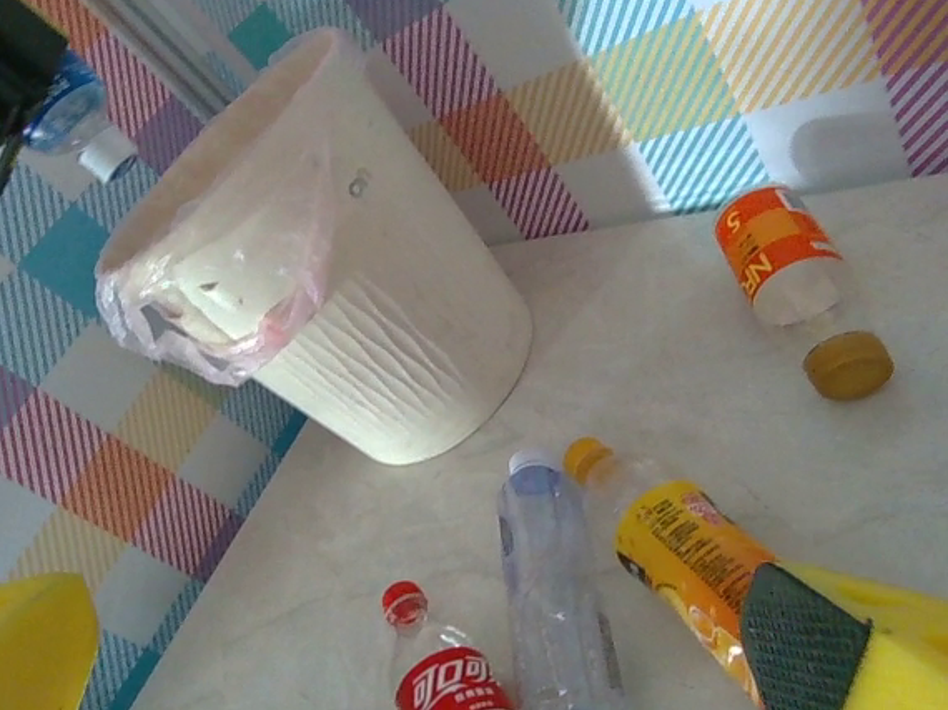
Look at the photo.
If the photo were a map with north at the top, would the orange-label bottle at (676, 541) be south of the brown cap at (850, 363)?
yes
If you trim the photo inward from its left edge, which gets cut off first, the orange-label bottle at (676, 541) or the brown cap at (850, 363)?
the orange-label bottle
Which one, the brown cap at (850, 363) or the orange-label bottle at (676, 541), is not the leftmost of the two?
the brown cap
